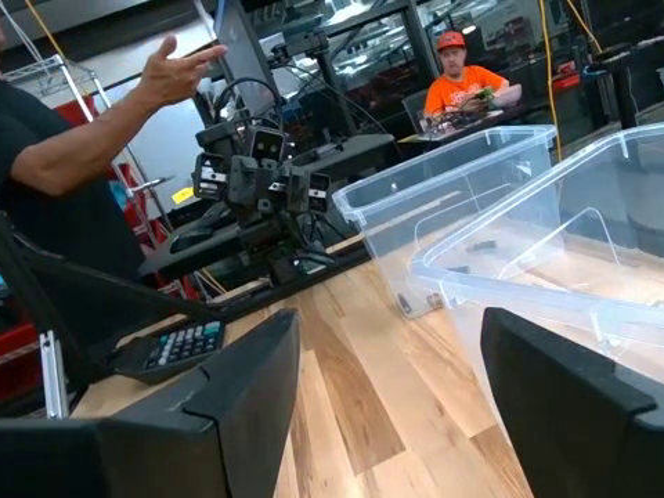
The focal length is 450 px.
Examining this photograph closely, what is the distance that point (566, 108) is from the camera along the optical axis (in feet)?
9.986

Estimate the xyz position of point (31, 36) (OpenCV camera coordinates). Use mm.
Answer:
(-2004, -1417, 3071)

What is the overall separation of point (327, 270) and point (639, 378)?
717 millimetres

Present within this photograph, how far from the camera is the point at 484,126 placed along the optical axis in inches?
93.93

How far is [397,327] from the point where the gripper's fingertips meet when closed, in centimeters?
42.8

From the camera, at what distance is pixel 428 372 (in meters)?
0.422

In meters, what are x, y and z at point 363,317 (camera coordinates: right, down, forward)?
(0.041, 0.089, 0.584)

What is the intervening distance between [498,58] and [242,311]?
3.162m

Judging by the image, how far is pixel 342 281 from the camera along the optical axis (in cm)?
74.2

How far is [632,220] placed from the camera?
411mm

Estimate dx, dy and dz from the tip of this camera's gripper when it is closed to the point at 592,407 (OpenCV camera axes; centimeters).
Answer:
(2.2, 0.4, -4.6)

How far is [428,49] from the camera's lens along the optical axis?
3.564 meters

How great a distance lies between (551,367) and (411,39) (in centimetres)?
395.2

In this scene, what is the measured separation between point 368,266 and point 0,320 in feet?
2.827

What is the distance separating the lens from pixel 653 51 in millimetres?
2502

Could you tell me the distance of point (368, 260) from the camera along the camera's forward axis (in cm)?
79.0

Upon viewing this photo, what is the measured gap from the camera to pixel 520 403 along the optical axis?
8.4 cm

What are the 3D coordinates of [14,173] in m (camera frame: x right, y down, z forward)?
(-0.554, -0.132, 0.806)

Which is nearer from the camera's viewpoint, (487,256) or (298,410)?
(487,256)

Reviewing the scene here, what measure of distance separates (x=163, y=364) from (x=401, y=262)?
1.248 feet

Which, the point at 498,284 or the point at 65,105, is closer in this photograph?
the point at 498,284

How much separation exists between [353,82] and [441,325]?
11.392ft

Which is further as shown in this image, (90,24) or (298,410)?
(90,24)

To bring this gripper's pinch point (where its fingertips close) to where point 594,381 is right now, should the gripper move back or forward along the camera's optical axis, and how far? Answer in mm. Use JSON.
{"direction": "back", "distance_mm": 43}

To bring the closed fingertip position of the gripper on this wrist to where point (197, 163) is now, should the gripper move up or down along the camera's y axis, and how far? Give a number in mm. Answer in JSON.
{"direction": "up", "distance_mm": 126}

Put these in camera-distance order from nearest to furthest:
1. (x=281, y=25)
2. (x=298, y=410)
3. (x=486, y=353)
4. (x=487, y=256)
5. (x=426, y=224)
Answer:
(x=486, y=353), (x=487, y=256), (x=298, y=410), (x=426, y=224), (x=281, y=25)

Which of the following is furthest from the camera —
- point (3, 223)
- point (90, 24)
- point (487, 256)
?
point (90, 24)
